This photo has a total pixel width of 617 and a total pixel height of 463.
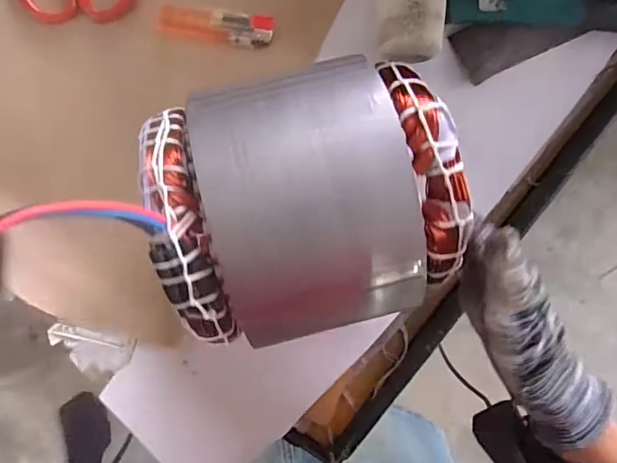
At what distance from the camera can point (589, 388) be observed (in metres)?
0.283

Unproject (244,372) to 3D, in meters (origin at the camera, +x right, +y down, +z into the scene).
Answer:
(-0.054, 0.117, 0.421)

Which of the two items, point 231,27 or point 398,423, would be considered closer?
point 231,27

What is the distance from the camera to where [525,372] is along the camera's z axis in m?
0.273

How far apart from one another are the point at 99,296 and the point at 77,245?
4.0 centimetres

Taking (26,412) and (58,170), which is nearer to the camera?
(26,412)

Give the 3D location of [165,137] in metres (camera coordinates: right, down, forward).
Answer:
(-0.073, -0.048, 0.261)

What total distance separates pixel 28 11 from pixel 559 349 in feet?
1.348

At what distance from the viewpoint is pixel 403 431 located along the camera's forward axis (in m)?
0.594

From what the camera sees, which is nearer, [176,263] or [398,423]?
[176,263]

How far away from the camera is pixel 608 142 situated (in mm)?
1216

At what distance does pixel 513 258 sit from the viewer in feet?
0.850

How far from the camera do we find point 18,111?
1.223 feet

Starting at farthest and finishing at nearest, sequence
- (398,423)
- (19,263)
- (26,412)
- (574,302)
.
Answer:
(574,302)
(398,423)
(19,263)
(26,412)

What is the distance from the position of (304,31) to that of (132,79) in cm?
13.4

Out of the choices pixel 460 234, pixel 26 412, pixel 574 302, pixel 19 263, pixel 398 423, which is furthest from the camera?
pixel 574 302

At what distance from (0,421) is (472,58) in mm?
371

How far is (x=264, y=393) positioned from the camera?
1.386 feet

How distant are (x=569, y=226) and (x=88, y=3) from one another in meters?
1.214

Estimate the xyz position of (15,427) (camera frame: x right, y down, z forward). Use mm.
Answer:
(-123, 82, 213)

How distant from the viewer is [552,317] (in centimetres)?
27.2

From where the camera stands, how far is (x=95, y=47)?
1.237ft

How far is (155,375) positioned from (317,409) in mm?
132
